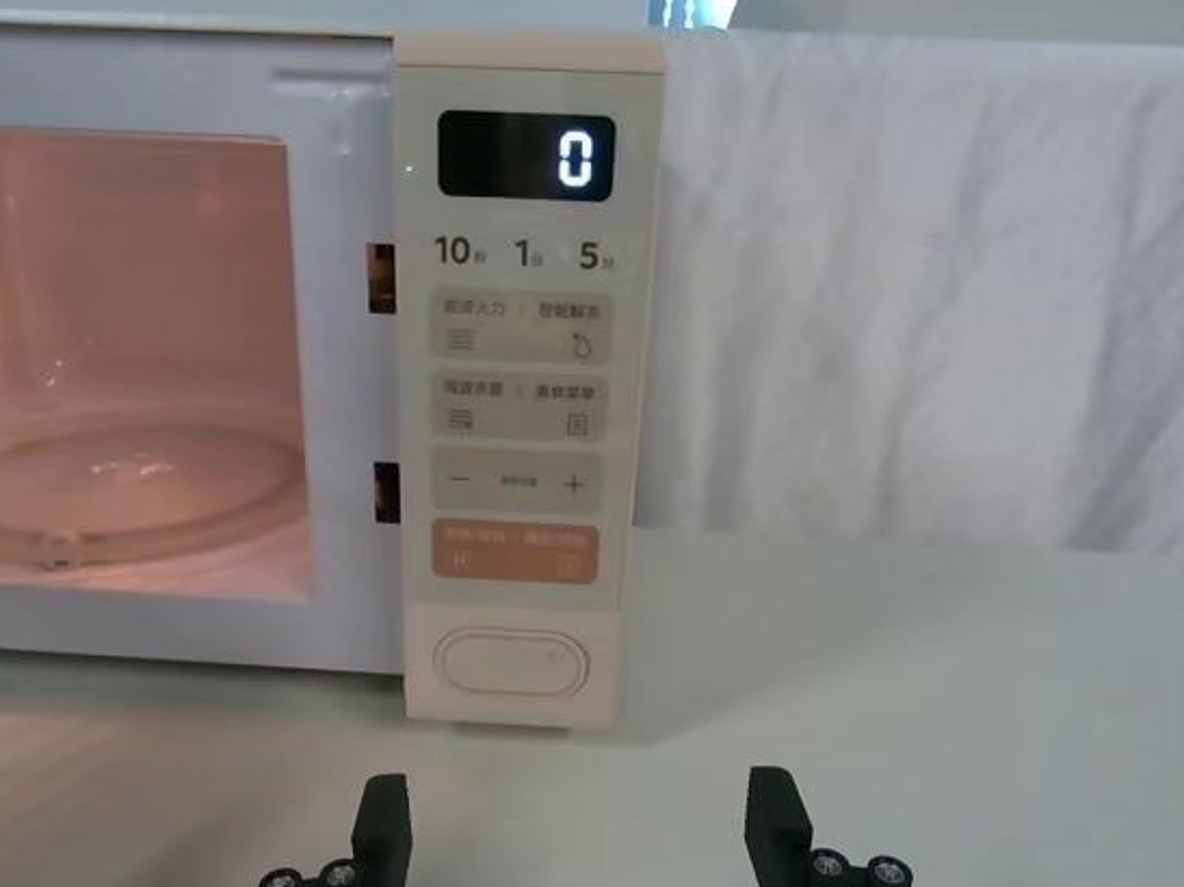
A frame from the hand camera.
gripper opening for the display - 0.9 inches
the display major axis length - 2.1 inches
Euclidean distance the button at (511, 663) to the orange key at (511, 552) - 1.8 inches
